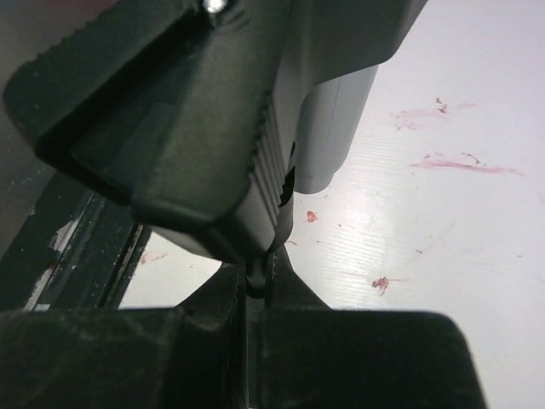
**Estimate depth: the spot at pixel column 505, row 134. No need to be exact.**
37 centimeters

